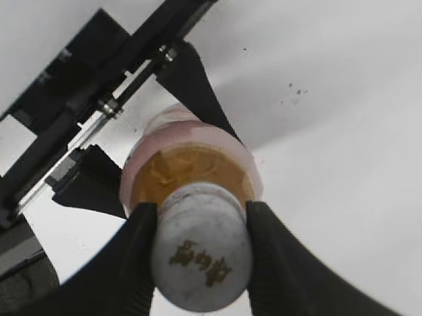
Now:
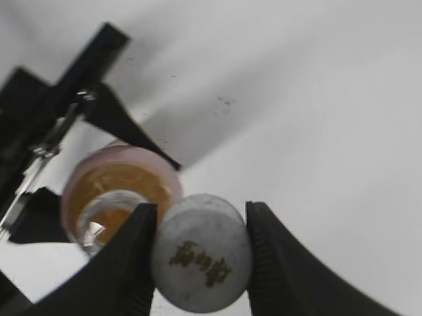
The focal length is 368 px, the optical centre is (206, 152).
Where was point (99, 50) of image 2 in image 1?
[189, 3]
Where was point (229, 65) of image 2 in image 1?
[309, 47]
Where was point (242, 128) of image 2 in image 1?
[307, 120]
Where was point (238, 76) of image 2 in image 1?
[317, 62]
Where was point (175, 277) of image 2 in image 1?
moved
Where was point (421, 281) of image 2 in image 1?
out of view
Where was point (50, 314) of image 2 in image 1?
on the gripper
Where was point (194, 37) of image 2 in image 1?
[278, 10]
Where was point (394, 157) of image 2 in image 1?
out of view
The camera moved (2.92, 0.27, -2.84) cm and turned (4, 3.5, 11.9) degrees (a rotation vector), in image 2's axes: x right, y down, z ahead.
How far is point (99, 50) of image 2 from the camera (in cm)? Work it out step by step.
Same point in image 1: (189, 3)
Lens distortion: small
With the camera's turn undone = (189, 3) rotated by (-4, -3.5, -11.9) degrees = (140, 40)
Parallax in x = 140 − 99 = 41 px
Pixels from centre = 140 − 206 = -66 px
Depth = (focal length × move right − pixels from centre × move ahead) ÷ parallax = (368 × 2.92 − (-66) × (-2.84)) ÷ 41 = (1074.56 − 187.44) ÷ 41 = 887.12 ÷ 41 = 21.6 cm
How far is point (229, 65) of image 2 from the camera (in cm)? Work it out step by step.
Same point in image 1: (309, 47)
Lens distortion: small
With the camera's turn undone = (309, 47) rotated by (-4, -3.5, -11.9) degrees = (263, 59)
Parallax in x = 263 − 229 = 34 px
Pixels from centre = 263 − 206 = 57 px
Depth = (focal length × move right − pixels from centre × move ahead) ÷ parallax = (368 × 2.92 − 57 × (-2.84)) ÷ 34 = (1074.56 − (-161.88)) ÷ 34 = 1236.44 ÷ 34 = 36.4 cm
